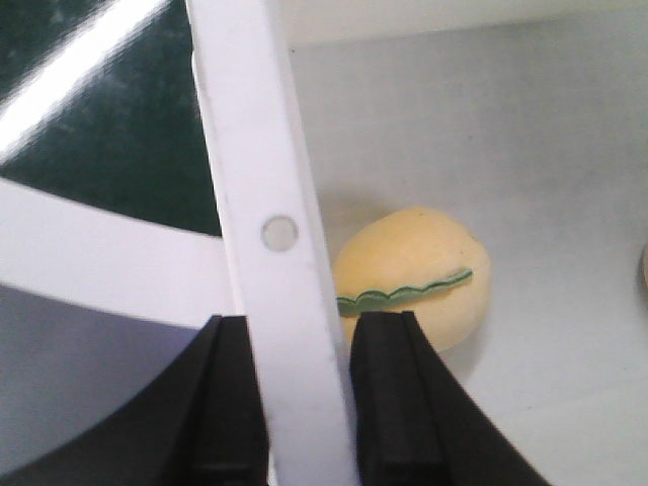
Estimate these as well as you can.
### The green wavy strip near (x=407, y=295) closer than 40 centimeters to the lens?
Yep.

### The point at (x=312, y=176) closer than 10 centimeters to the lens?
Nope.

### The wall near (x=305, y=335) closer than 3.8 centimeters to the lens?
Nope.

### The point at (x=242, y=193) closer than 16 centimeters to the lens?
Yep.

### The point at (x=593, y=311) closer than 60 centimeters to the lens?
Yep.

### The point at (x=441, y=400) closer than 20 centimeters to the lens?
Yep.

